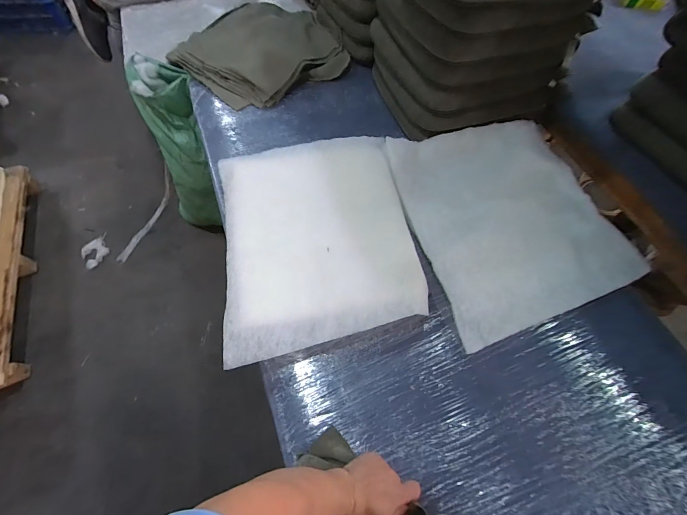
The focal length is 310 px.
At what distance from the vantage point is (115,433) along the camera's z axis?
113.9 cm

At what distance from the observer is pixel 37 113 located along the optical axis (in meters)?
1.83

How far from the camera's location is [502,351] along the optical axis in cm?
66.1

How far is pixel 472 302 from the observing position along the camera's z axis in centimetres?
68.7

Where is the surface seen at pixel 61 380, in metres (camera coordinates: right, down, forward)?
(-1.101, 0.479, 1.203)

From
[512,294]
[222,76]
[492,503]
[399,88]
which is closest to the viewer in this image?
[492,503]

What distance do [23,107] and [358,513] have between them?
2.73 m

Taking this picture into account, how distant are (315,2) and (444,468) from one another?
5.344ft

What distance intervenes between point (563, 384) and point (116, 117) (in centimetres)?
223.7

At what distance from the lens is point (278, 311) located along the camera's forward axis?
0.62 metres

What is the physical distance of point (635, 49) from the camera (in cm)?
100.1

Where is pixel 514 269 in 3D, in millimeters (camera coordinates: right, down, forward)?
(412, 29, 742)

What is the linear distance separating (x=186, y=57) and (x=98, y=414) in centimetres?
133.9

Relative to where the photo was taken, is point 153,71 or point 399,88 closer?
point 399,88

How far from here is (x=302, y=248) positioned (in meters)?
0.69

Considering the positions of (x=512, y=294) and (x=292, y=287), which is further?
(x=512, y=294)

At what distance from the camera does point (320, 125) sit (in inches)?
38.94

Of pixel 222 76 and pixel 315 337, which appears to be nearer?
pixel 315 337

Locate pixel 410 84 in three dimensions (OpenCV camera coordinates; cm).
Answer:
(19.2, -49.3, 87.7)

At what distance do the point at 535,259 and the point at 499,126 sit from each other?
0.41 metres

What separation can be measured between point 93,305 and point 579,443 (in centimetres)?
170.6

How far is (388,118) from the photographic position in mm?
1008

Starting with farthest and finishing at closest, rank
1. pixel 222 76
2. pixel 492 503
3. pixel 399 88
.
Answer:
1. pixel 222 76
2. pixel 399 88
3. pixel 492 503
